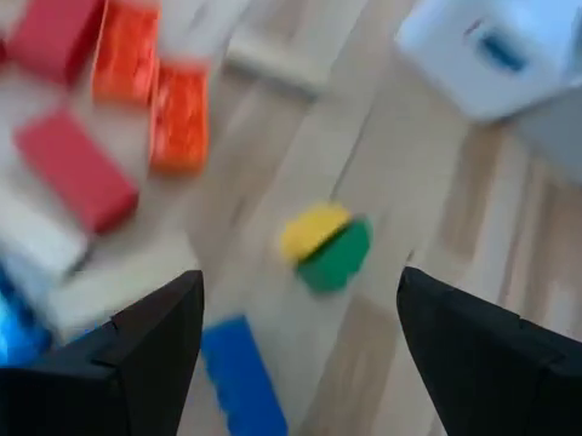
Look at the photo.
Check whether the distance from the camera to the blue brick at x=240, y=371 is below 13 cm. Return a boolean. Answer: false
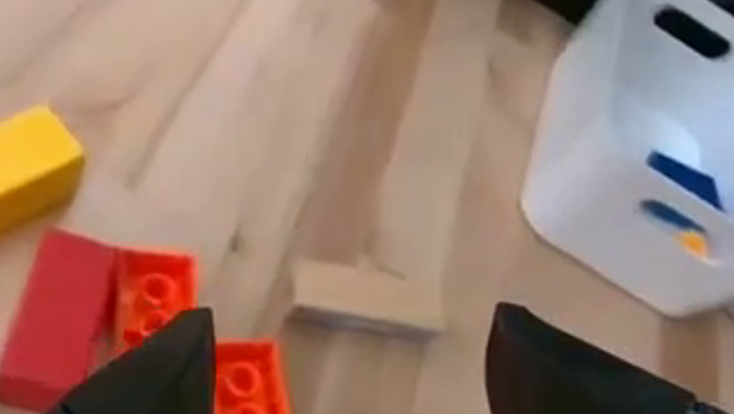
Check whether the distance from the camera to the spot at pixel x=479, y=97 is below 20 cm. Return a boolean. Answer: false
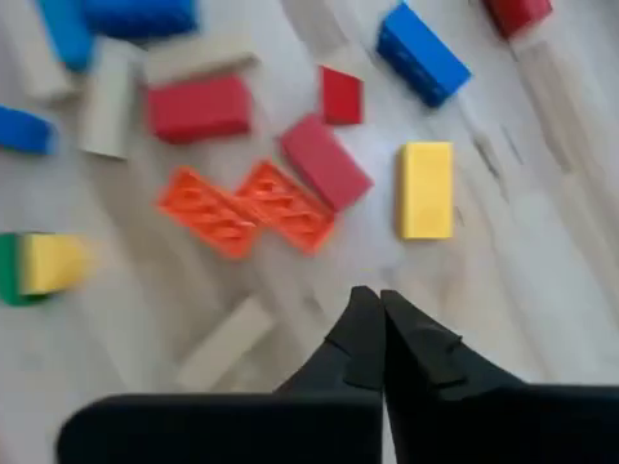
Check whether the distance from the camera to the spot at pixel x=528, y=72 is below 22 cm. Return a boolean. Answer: false
